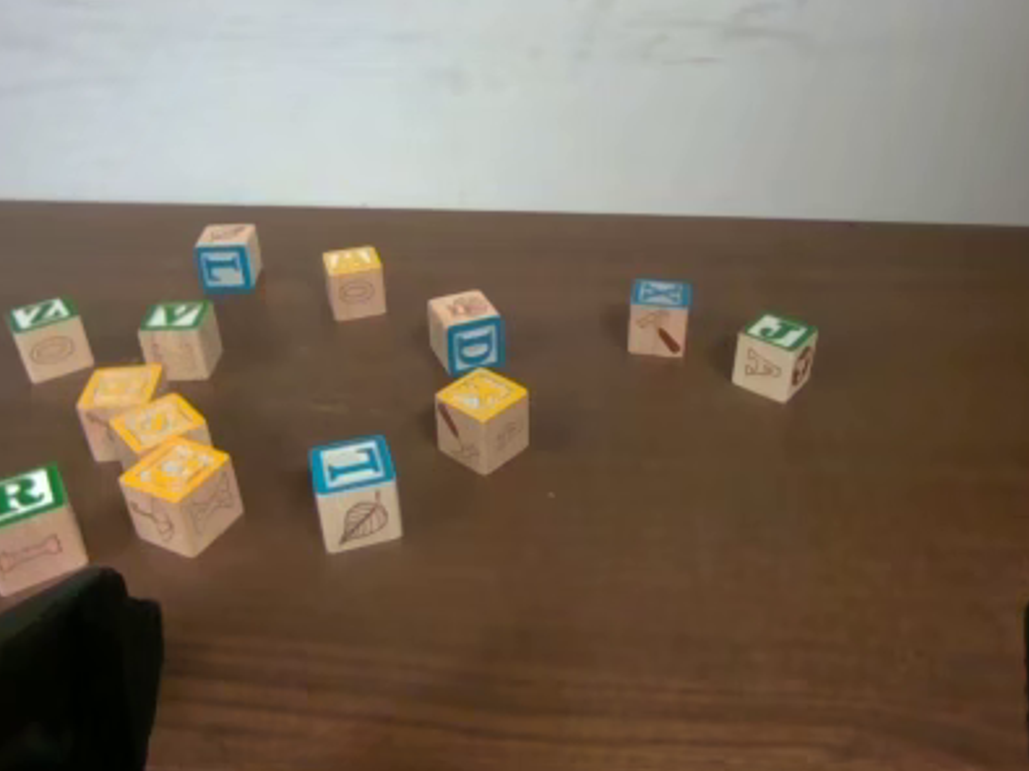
With the gripper camera view in mind, would the cube at (352, 467) be wider than 0.68 inches? (Y/N) -> Y
Going from the yellow block at (480, 394) to the cube at (352, 467), what are the camera-frame left/right, up/down and forward/back distances? In inches, please. Count right and down and forward as positive. -> -1.8, +1.0, -1.7
